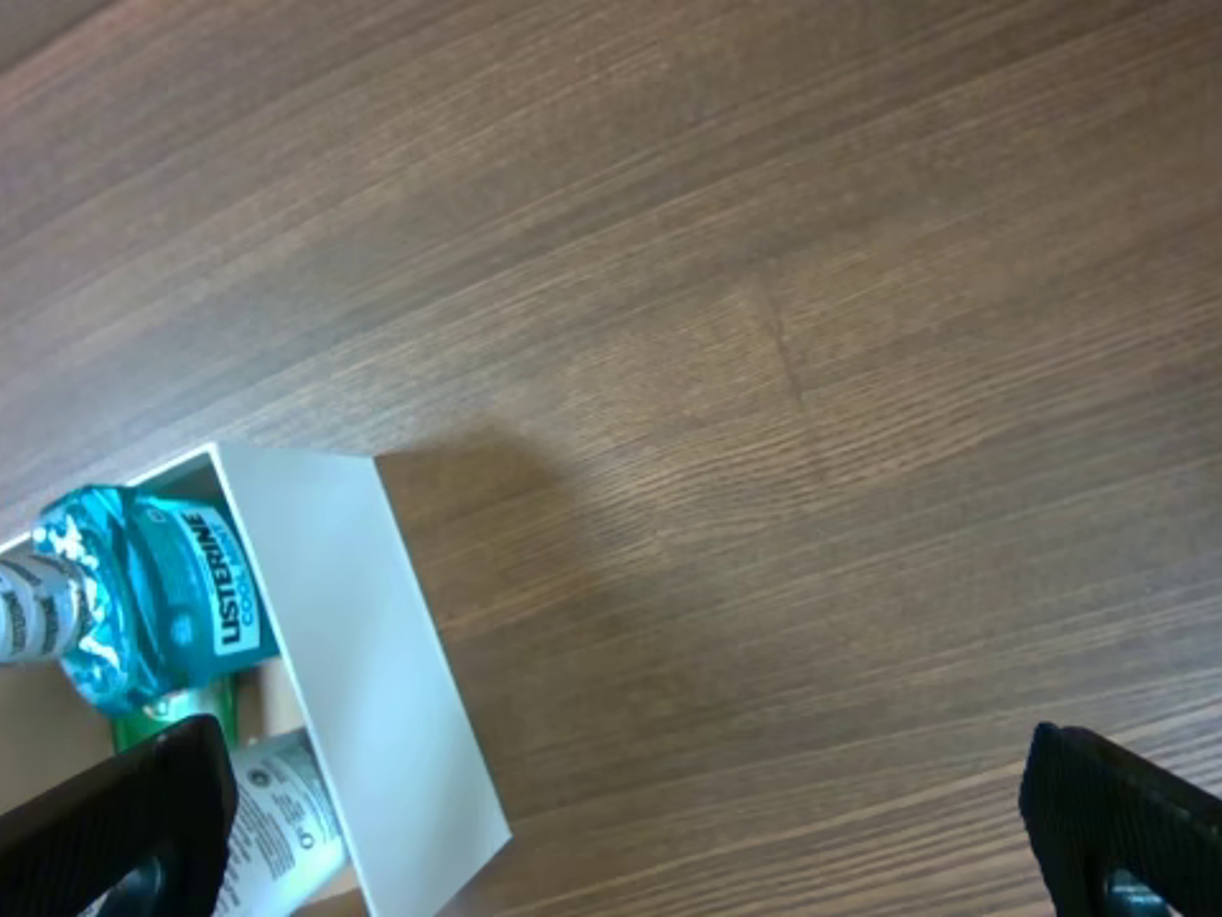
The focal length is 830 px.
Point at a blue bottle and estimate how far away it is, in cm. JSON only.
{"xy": [128, 599], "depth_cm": 26.0}
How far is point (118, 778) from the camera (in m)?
0.07
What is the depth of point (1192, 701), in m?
0.31
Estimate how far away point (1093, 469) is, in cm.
31.8
